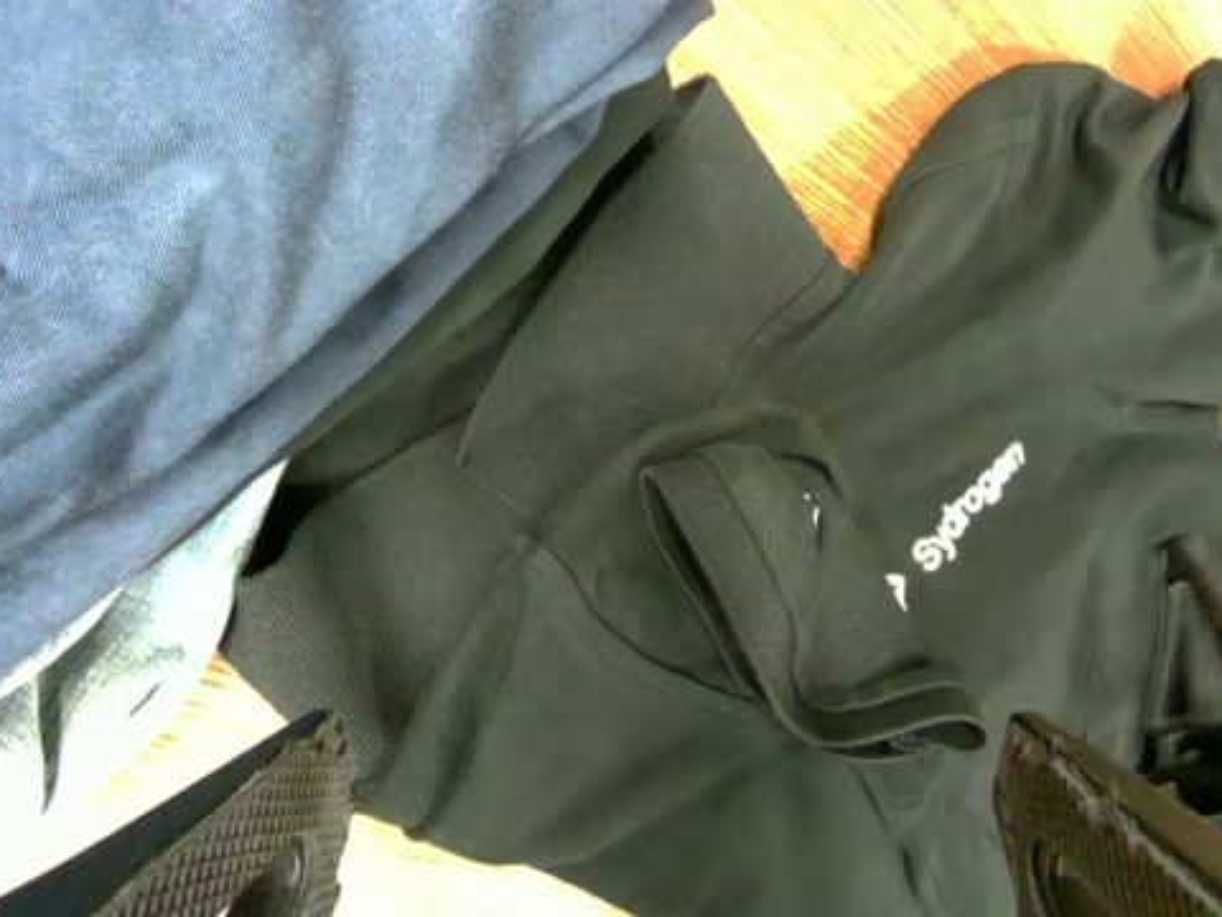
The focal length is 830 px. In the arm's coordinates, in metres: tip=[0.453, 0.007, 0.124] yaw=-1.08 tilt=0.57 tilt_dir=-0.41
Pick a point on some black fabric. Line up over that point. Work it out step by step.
Black fabric: at (675, 602)
Spot straight below the gripper: (446, 535)
Error right in the picture ≈ 0.057 m
Error up in the picture ≈ -0.019 m
Picture right, in the arm's axes = (cos(yaw), sin(yaw)) = (cos(-1.08), sin(-1.08)) = (0.471, -0.882)
Picture up, in the arm's axes = (-sin(yaw), cos(yaw)) = (0.882, 0.471)
Move = error right × picture right + error up × picture up = 0.057 × (0.471, -0.882) + (-0.019) × (0.882, 0.471) = (0.010, -0.059) m
Target = tip + move = (0.453, 0.007) + (0.010, -0.059) = (0.463, -0.052) m
Length of the move = √(0.010² + (-0.059)²) = 0.060 m
Lined up to begin with (within 0.02 m)? 0.060 ≥ 0.02, so no
